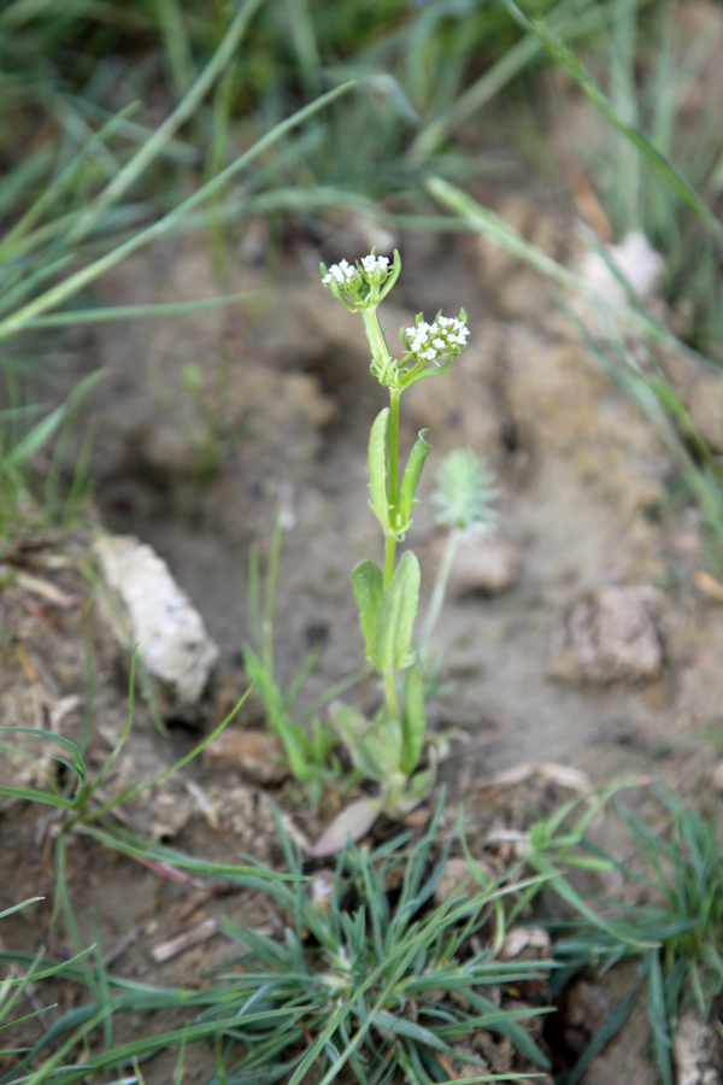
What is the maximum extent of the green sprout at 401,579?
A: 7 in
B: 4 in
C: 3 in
B
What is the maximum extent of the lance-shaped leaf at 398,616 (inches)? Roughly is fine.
1 in
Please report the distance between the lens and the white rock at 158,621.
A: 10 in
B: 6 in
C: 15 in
A
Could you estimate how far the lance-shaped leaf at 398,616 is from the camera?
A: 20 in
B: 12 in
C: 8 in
C
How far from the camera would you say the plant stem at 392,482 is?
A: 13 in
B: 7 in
B
